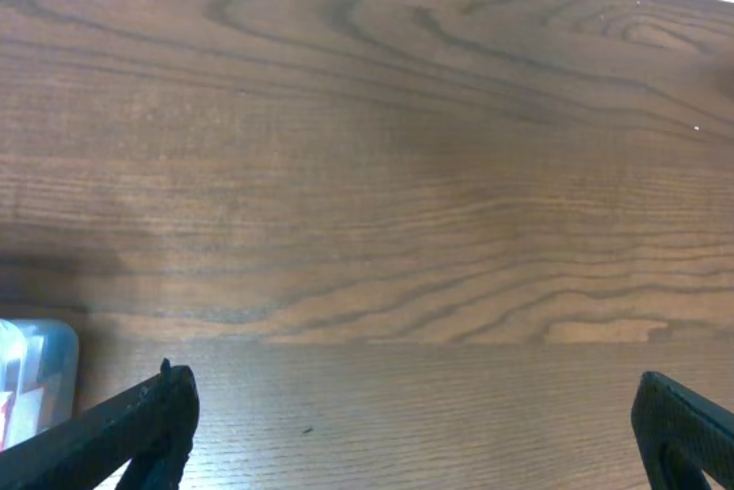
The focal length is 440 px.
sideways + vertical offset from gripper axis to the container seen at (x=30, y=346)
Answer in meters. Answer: 0.215 left, then 0.082 down
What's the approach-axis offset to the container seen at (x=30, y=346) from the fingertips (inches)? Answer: 4.9
